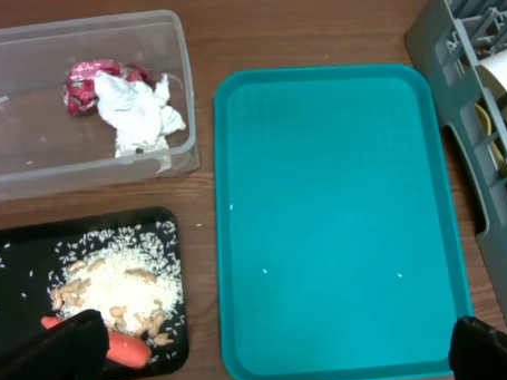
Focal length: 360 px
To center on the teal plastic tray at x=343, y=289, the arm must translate right.
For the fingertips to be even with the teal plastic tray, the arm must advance 28.5 centimeters.
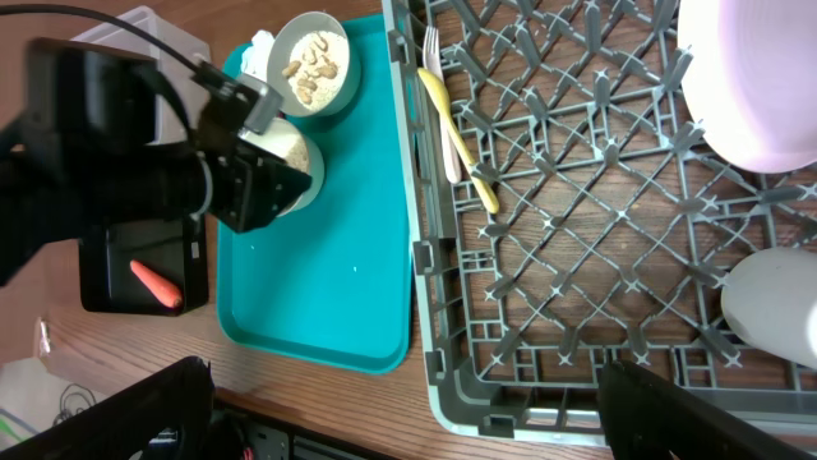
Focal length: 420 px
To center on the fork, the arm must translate right.
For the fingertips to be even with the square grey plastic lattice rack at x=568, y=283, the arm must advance 23.2 centimeters.
